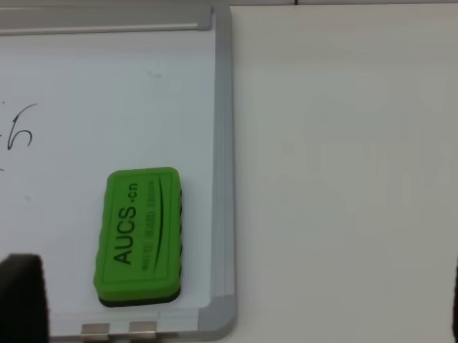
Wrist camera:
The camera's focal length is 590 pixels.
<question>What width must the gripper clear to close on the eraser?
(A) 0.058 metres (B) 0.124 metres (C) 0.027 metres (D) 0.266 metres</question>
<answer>(A)</answer>
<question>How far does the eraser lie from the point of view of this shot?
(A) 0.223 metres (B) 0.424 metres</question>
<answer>(B)</answer>
